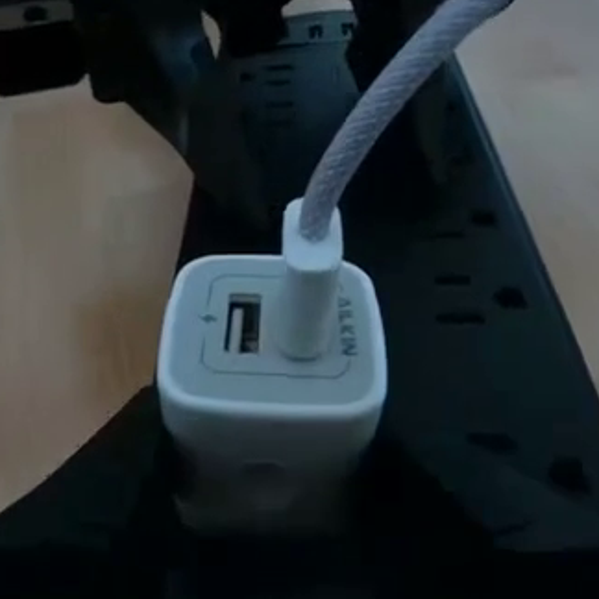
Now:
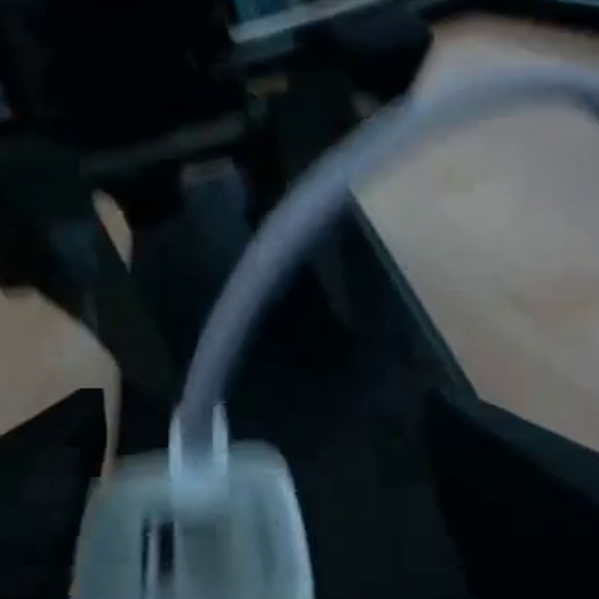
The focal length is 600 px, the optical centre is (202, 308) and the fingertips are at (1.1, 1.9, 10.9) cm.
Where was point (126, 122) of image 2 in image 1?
out of view
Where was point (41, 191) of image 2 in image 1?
out of view
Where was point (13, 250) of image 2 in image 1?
[116, 52]
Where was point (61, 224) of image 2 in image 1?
[167, 31]
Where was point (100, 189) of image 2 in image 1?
[204, 8]
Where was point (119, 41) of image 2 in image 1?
out of view
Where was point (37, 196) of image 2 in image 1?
out of view
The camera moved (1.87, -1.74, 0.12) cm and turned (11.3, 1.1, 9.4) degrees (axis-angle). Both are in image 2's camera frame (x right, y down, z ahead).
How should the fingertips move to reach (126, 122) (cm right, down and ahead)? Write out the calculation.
In image 1: out of view, so can't triangulate
Depth ≈ 18.0 cm
Right of the camera = (x - centre x) · depth / focal length = (126 - 202) · 18.0 / 600 = -2.3 cm
Down from the camera = (y - centre y) · depth / focal length = (122 - 308) · 18.0 / 600 = -5.6 cm
Offset = (right, down, depth) - fingertips = (-2.3, -5.6, 18.0) - (1.1, 1.9, 10.9) = (-3.4, -7.5, 7.1) cm
Between the fingers? no
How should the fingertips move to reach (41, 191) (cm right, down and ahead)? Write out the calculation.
In image 1: out of view, so can't triangulate
Depth ≈ 15.6 cm
Right of the camera = (x - centre x) · depth / focal length = (41 - 202) · 15.6 / 600 = -4.2 cm
Down from the camera = (y - centre y) · depth / focal length = (191 - 308) · 15.6 / 600 = -3.0 cm
Offset = (right, down, depth) - fingertips = (-4.2, -3.0, 15.6) - (1.1, 1.9, 10.9) = (-5.3, -4.9, 4.7) cm
Between the fingers? no
